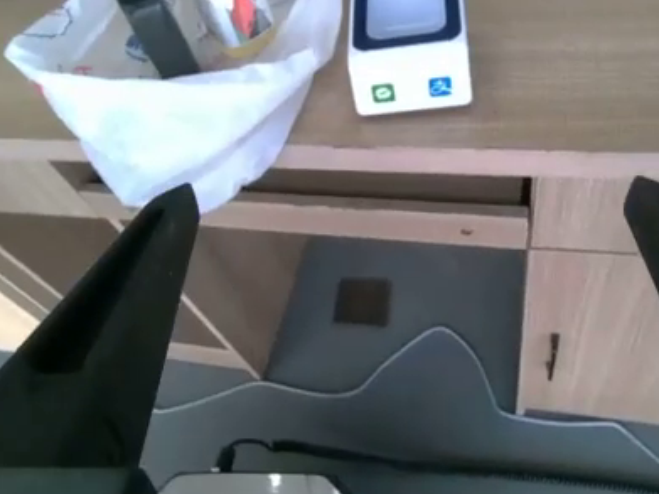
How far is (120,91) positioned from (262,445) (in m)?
0.82

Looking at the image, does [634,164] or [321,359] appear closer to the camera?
[634,164]

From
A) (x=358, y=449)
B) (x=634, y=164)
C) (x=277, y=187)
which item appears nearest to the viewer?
(x=634, y=164)

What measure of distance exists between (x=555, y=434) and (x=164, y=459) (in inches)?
29.24

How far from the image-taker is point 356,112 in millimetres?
482

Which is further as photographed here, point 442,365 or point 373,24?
point 442,365

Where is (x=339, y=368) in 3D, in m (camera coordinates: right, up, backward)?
(0.022, -0.245, -1.124)

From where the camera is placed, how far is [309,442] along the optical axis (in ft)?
3.46

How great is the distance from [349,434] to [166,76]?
76.1 centimetres

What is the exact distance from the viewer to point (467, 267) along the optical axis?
1.18m

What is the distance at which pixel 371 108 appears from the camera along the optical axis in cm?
45.4

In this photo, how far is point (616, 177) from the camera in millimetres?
407

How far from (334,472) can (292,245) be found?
489 millimetres

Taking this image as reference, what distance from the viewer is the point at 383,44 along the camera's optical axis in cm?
42.6

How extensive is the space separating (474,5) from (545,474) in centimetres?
78.1

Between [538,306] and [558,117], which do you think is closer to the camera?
[558,117]

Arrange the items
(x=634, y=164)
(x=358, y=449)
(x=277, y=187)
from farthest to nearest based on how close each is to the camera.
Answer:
(x=358, y=449), (x=277, y=187), (x=634, y=164)

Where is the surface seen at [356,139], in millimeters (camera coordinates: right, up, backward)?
(23, 93, -464)

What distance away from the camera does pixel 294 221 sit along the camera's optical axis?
0.60 meters

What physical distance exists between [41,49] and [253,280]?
67.2 cm

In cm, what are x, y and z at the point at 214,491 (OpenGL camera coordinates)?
(-16.5, -35.4, -81.7)

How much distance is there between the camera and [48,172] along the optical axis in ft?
2.07

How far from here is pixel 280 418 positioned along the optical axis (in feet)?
3.59
